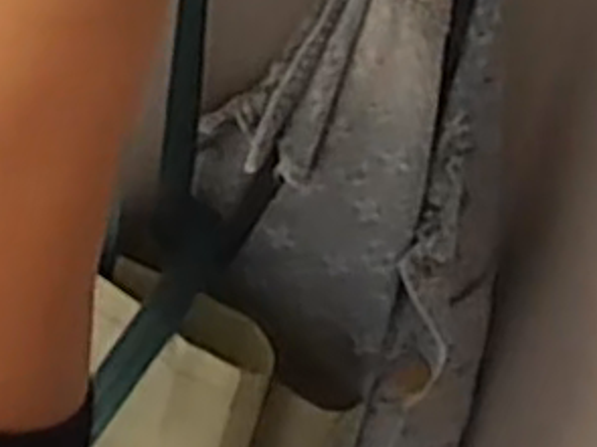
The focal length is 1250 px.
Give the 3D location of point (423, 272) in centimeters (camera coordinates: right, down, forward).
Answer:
(7.5, 2.9, 76.9)

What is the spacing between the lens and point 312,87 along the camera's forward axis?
698 millimetres

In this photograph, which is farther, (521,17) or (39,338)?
(521,17)

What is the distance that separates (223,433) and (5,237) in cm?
48.9

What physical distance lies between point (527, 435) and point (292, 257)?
0.828ft

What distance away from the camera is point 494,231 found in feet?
2.832

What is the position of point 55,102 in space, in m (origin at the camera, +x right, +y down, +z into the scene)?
(-0.046, -0.023, 0.233)

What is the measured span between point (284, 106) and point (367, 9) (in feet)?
0.230

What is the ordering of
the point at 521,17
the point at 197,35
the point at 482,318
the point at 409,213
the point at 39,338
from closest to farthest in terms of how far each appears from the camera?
the point at 39,338
the point at 197,35
the point at 409,213
the point at 521,17
the point at 482,318

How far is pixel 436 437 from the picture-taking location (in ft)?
3.108

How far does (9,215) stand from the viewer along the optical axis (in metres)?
0.239

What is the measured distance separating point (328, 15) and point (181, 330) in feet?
0.638

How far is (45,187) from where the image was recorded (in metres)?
0.241

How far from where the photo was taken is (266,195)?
2.522 ft

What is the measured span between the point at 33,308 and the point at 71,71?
2.15 inches

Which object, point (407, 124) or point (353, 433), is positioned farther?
point (353, 433)

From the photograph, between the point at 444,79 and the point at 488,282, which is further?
the point at 488,282

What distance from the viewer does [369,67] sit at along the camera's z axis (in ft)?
2.282

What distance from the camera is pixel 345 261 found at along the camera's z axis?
0.769m

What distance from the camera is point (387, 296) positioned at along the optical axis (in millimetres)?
775

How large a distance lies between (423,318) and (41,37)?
0.571 m

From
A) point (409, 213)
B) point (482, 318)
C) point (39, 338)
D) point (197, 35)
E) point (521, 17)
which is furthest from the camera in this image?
point (482, 318)

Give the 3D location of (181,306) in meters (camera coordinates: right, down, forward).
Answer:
(-0.067, 0.047, 0.708)
